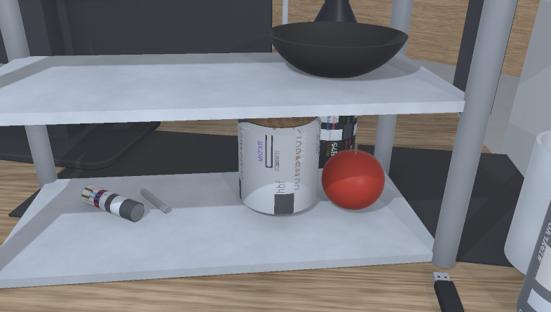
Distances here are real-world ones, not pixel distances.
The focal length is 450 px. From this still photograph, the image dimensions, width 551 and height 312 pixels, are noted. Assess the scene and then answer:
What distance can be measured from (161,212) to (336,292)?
18.2 centimetres

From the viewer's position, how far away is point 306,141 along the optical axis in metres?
0.39

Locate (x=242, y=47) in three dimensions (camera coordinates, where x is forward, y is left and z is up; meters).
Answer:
(0.501, 0.037, 0.122)

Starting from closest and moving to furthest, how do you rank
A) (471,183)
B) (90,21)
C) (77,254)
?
(471,183) → (77,254) → (90,21)

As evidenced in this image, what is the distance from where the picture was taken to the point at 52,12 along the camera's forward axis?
0.52 metres

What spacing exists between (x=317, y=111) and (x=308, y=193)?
0.427 ft

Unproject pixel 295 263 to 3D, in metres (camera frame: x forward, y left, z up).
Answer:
(0.364, -0.016, -0.087)

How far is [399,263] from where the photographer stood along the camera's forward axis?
377mm

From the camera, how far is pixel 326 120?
1.674ft

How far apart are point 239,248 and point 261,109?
5.32 inches

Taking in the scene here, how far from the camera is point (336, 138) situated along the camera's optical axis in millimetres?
520

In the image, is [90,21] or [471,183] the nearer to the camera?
[471,183]

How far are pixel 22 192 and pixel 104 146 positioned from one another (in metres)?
0.11

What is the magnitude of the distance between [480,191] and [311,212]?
0.650 ft

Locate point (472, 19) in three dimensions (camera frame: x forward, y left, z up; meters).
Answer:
(2.615, -1.141, 0.793)

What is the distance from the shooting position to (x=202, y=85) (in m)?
0.34

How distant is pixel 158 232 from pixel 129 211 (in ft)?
0.11

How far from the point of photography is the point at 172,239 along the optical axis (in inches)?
15.28

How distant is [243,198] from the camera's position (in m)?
0.43

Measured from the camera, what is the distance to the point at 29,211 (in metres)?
0.42

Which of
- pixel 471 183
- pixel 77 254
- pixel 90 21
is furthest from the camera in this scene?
pixel 90 21
